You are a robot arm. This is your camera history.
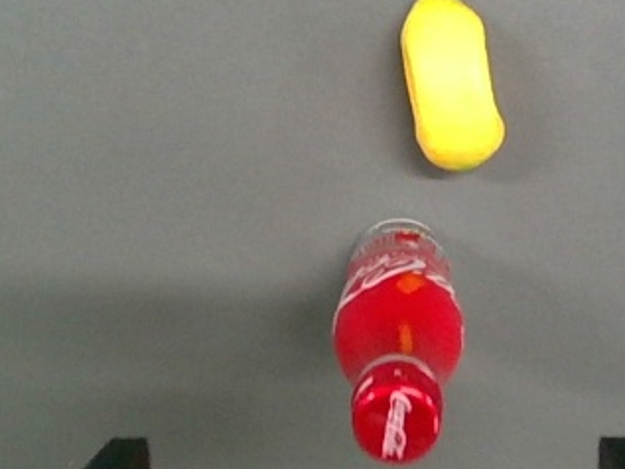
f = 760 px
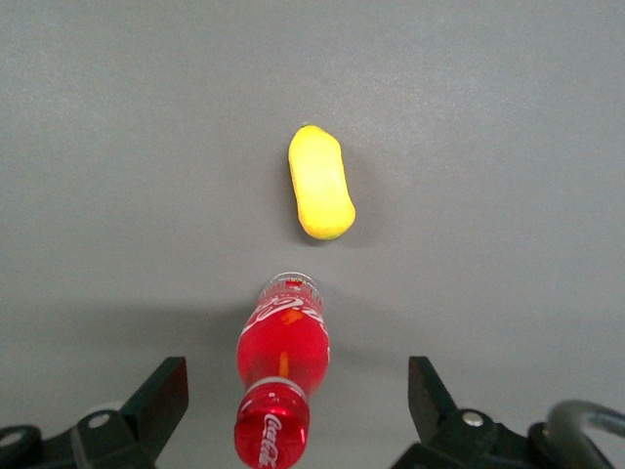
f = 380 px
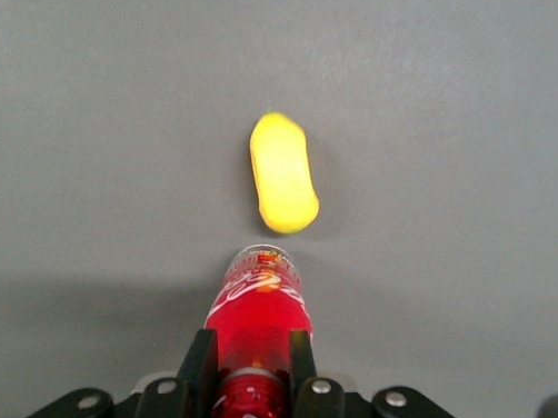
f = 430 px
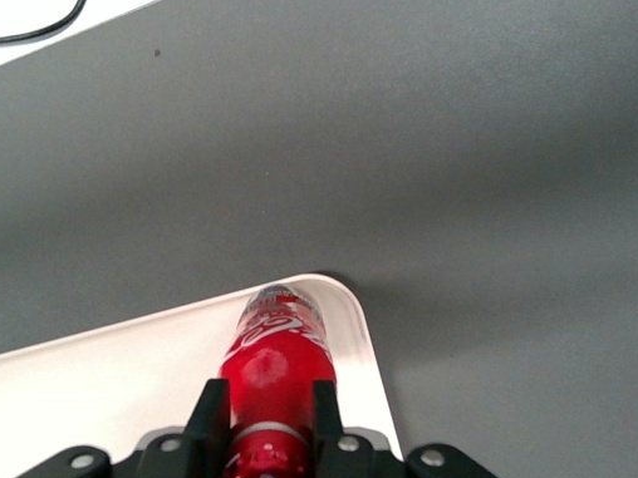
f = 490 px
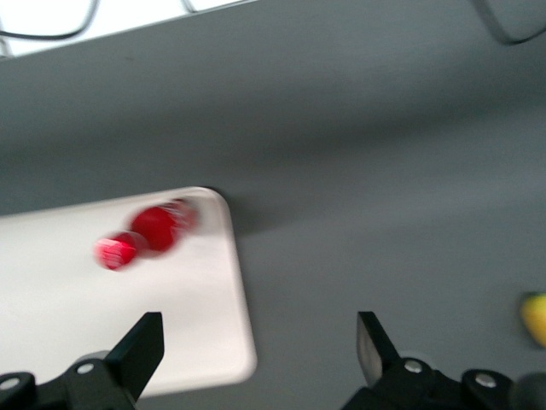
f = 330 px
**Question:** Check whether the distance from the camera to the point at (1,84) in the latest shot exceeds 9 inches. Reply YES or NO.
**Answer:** YES.

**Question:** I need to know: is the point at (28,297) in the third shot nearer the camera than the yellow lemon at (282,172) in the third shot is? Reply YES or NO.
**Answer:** NO.

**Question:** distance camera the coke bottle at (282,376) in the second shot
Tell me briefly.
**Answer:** Roughly 6.2 inches.

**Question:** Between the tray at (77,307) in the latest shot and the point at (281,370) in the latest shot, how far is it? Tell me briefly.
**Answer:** Just about 11.3 inches.

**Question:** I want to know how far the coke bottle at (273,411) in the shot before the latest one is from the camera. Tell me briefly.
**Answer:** About 5.9 inches from the camera.

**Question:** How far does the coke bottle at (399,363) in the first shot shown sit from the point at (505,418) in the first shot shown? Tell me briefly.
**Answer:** 8.0 inches or so.

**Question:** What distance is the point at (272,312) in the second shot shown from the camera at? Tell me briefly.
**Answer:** Depth: 8.0 inches.

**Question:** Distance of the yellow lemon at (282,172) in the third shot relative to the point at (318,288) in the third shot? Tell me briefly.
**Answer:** Around 4.3 inches.

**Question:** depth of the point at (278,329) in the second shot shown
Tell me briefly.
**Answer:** 7.4 inches from the camera.

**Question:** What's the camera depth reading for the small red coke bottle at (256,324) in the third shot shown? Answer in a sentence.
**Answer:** The small red coke bottle at (256,324) in the third shot shown sits about 6.9 inches away.

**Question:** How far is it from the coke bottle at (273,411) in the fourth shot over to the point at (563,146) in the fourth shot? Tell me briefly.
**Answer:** About 10.0 inches, straight-line.

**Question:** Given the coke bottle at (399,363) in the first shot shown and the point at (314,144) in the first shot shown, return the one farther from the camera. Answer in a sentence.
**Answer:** The point at (314,144) in the first shot shown, it's more distant.

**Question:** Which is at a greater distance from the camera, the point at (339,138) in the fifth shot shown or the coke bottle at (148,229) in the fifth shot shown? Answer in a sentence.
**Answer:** The point at (339,138) in the fifth shot shown is more distant.

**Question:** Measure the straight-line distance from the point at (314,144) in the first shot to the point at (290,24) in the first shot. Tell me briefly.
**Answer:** Roughly 2.4 inches in a straight line.

